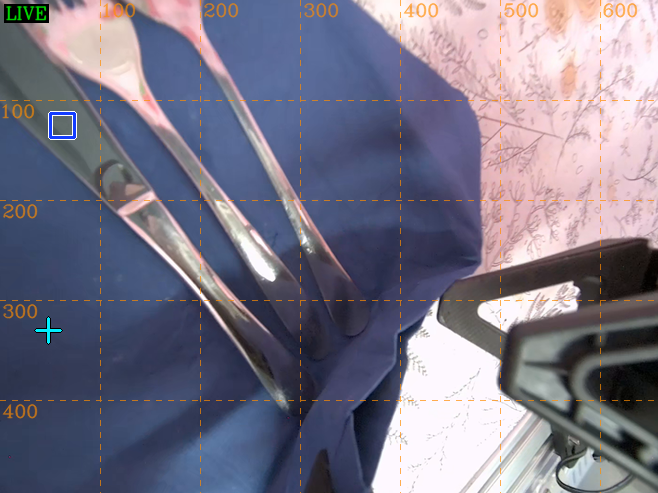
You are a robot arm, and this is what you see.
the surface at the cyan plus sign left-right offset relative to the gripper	left by 8.0 cm
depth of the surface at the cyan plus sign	8.8 cm
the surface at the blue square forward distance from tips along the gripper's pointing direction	3.2 cm
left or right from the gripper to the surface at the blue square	left
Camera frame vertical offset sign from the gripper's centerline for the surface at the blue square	up
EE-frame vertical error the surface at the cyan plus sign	up by 3.8 cm
